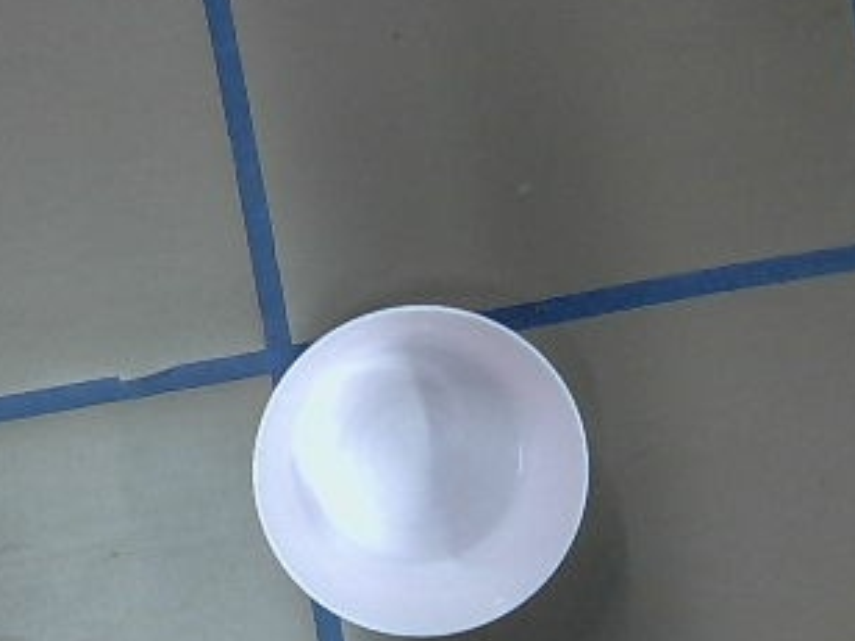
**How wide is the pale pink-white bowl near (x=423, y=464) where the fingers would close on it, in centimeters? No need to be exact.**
About 12 centimeters across.

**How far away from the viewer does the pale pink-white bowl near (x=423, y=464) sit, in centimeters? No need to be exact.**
It's about 50 centimeters away.

